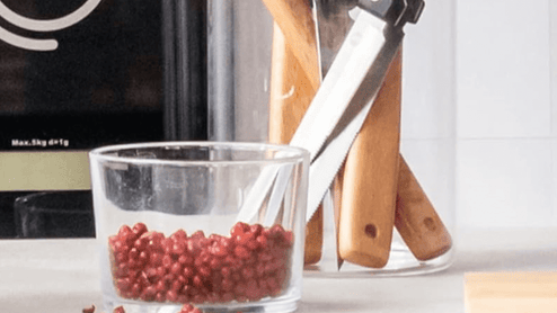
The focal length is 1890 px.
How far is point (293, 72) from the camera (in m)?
0.876
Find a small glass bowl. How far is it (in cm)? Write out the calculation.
Position in the image: (196, 227)
Opposite edges: (95, 214), (302, 241)
Apparent size = √((302 − 95)² + (241 − 214)²) = 209 px
Physical size ≈ 8.7 cm
Distance = focal length × physical size ÷ apparent size = 1890 × 8.7 ÷ 209 = 78.7 cm
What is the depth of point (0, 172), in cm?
97.5
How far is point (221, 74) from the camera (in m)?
0.890
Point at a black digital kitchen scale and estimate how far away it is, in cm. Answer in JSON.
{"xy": [8, 0], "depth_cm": 98.2}
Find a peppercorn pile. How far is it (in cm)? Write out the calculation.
Position in the image: (201, 264)
Opposite edges: (111, 266), (289, 261)
Apparent size = √((289 − 111)² + (266 − 261)²) = 178 px
Physical size ≈ 7.3 cm
Distance = focal length × physical size ÷ apparent size = 1890 × 7.3 ÷ 178 = 77.5 cm
